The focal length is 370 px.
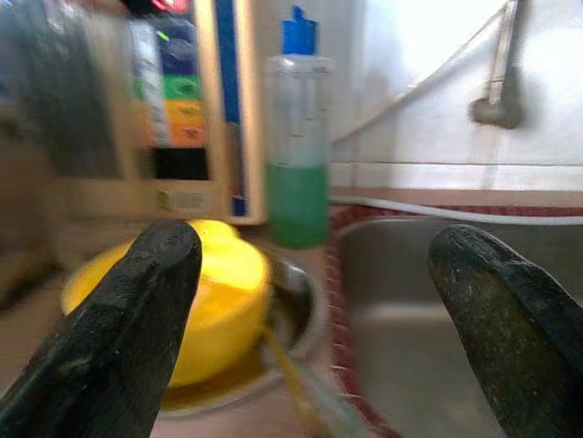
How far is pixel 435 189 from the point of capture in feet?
1.713

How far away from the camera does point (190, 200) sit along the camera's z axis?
13.98 inches

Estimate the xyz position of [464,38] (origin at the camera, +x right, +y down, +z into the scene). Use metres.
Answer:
(0.209, -0.225, 0.444)

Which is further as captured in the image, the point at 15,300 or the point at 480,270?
the point at 15,300

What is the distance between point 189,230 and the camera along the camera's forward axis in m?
0.095

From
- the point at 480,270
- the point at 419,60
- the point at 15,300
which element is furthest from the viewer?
the point at 419,60

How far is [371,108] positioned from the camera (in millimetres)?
483

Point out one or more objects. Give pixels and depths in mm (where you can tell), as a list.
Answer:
- green soap bottle (300,156): 326 mm
- bowl (219,293)

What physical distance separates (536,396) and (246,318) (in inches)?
5.87

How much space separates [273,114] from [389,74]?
0.226 m

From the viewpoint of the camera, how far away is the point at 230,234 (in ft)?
0.861

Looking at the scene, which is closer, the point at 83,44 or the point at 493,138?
the point at 83,44

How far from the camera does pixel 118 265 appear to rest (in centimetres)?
7.5

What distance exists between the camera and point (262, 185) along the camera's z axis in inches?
13.75

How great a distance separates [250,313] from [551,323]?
15.4cm

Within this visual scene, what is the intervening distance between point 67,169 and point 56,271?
90mm

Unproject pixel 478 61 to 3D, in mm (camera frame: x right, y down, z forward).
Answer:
(233, -202, 455)

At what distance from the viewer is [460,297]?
8.8 cm
